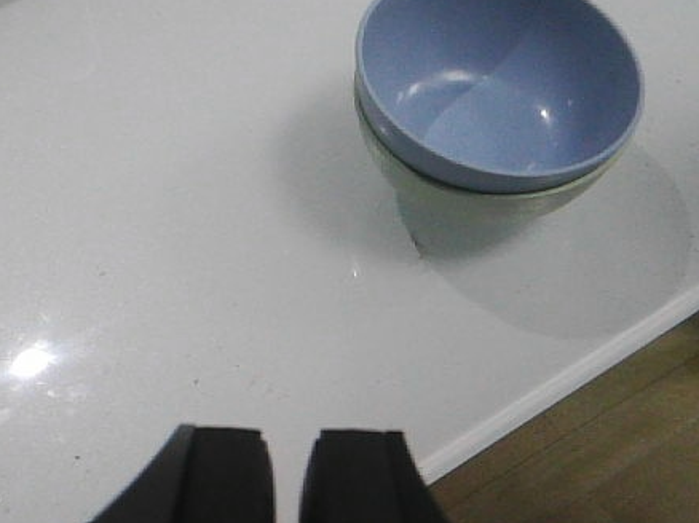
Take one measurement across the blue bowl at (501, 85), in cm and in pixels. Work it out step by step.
Physical span: about 13.0 cm
Opposite edges: (356, 78), (640, 78)
Span in the image = 640 - 356 = 284 px
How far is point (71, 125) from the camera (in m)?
0.447
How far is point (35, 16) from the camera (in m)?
0.494
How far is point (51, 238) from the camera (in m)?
0.408
